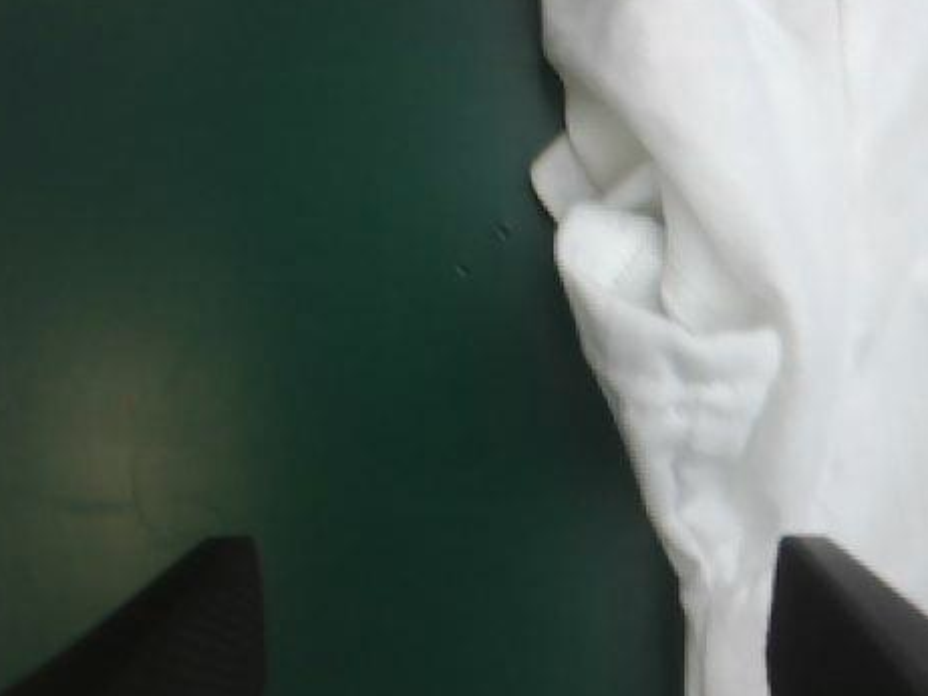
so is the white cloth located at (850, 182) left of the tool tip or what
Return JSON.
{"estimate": false}

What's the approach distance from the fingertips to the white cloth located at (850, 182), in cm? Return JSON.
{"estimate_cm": 13.2}

